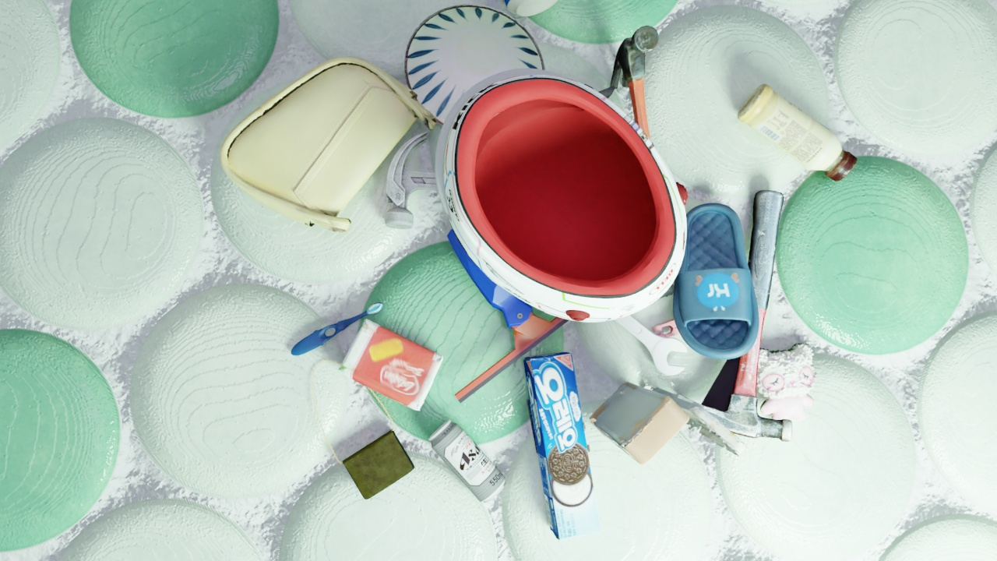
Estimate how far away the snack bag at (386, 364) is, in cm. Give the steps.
Endpoints: (351, 345), (432, 384)
Physical size: about 11.4 cm
Size in pixels = sqrt((432 - 351)^2 + (384 - 345)^2) = 90 px
Focal length: about 710 px
Depth = focal length * physical size / size in pixels = 710 * 11.4 / 90 = 89.9 cm
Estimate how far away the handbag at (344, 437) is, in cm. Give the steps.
Endpoints: (313, 365), (398, 480)
Physical size: about 18.2 cm
Size in pixels = sqrt((398 - 313)^2 + (480 - 365)^2) = 143 px
Depth = focal length * physical size / size in pixels = 710 * 18.2 / 143 = 90.4 cm
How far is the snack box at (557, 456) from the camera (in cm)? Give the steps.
Endpoints: (545, 355), (577, 536)
Physical size: about 23.1 cm
Size in pixels = sqrt((577 - 545)^2 + (536 - 355)^2) = 184 px
Depth = focal length * physical size / size in pixels = 710 * 23.1 / 184 = 89.1 cm
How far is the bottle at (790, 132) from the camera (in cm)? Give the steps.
Endpoints: (748, 99), (849, 172)
Physical size: about 16.7 cm
Size in pixels = sqrt((849 - 748)^2 + (172 - 99)^2) = 125 px
Depth = focal length * physical size / size in pixels = 710 * 16.7 / 125 = 94.9 cm
